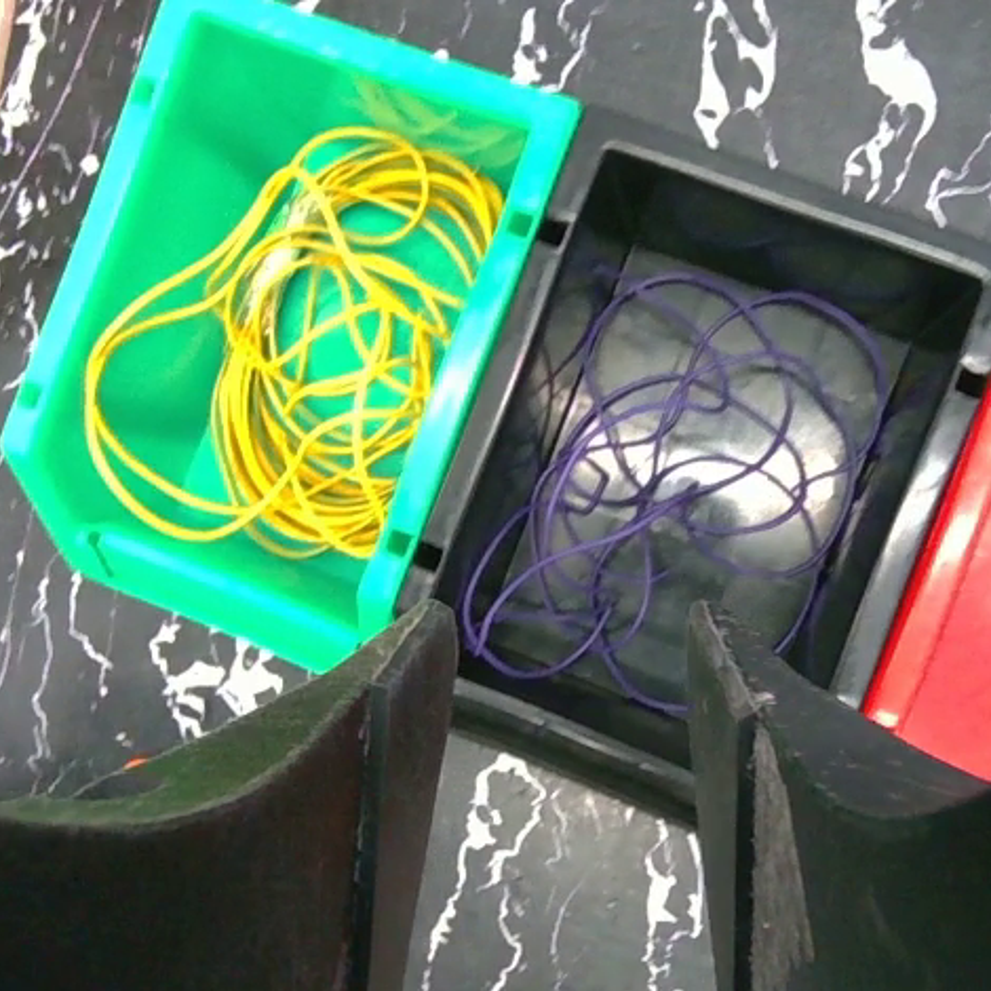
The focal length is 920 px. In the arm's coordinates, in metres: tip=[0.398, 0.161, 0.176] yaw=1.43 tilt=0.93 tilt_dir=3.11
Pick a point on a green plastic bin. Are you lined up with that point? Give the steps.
Green plastic bin: pixel (260, 74)
Where the gripper would land if it went straight down: (648, 591)
Gap right in the image ~ -0.104 m
Gap up in the image ~ 0.148 m
Image right, in the arm's axes = (cos(yaw), sin(yaw)) = (cos(1.43), sin(1.43)) = (0.140, 0.990)
Image up, in the arm's axes = (-sin(yaw), cos(yaw)) = (-0.990, 0.140)
Move = gap right * image right + gap up * image up = -0.104 * (0.140, 0.990) + 0.148 * (-0.990, 0.140) = (-0.161, -0.082) m
New position = tip + move = (0.398, 0.161) + (-0.161, -0.082) = (0.237, 0.079) m
Distance to move = sqrt((-0.161)**2 + (-0.082)**2) = 0.181 m
Lined up (within 0.02 m)? 0.181 >= 0.02, so no
